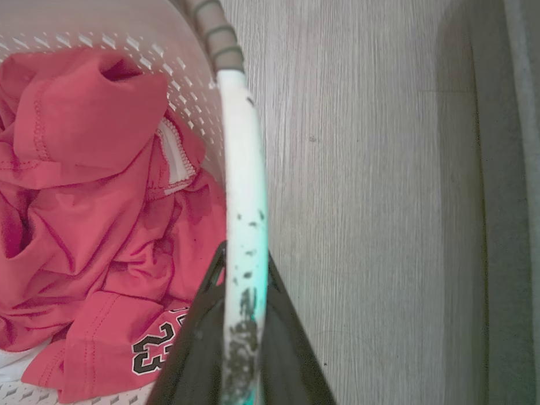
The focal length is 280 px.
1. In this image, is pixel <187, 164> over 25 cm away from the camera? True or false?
False
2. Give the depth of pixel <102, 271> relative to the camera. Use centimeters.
16.4 cm
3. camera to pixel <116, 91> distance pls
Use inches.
4.8 in
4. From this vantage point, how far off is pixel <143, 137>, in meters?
0.139 m
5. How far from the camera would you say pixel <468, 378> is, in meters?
0.235 m
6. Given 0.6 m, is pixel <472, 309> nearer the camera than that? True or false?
True
